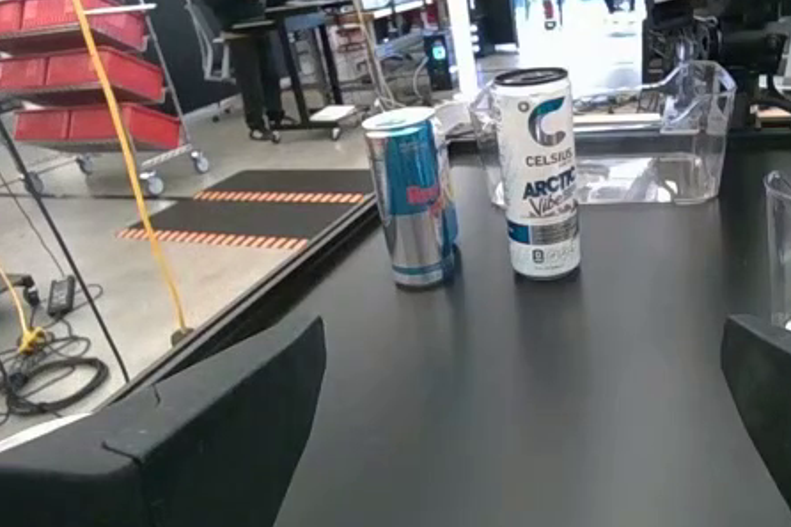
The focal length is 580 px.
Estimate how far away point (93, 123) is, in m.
3.417
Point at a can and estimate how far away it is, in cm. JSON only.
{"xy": [531, 91], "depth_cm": 40.5}
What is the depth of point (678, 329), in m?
0.378
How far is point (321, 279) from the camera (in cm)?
51.7
